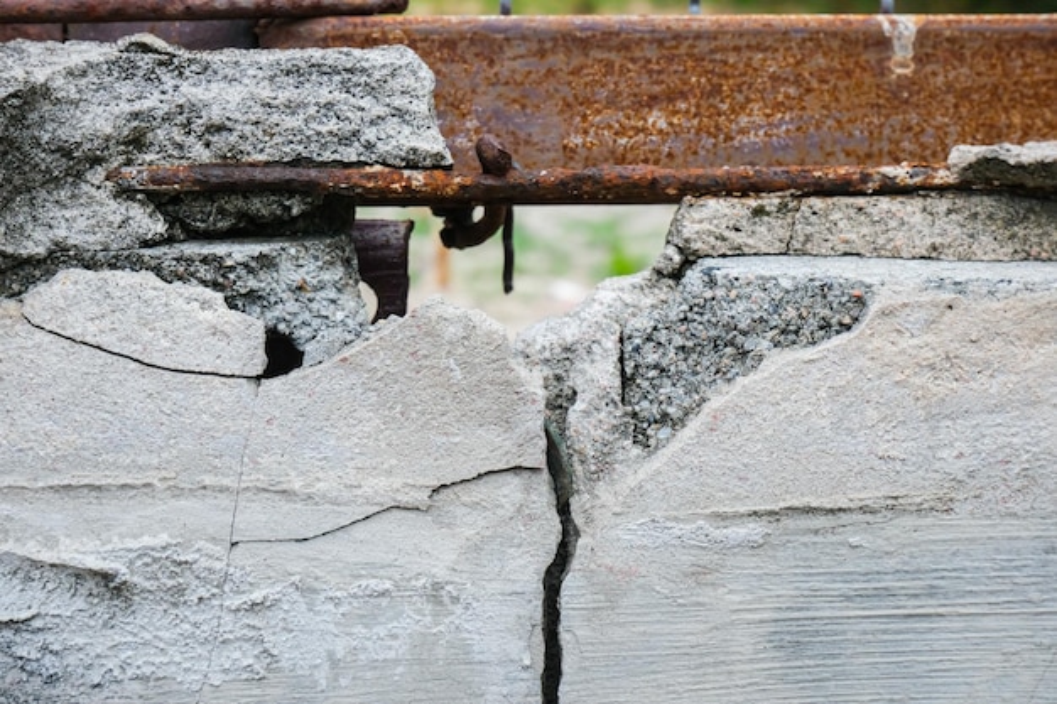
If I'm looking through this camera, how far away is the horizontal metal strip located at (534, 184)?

0.846 m

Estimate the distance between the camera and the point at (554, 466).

0.870 m

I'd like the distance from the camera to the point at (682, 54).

0.967 m

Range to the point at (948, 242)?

0.869 m

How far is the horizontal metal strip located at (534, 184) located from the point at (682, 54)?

0.167 m

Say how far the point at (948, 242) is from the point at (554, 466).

0.222 m

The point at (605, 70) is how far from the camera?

0.971 m

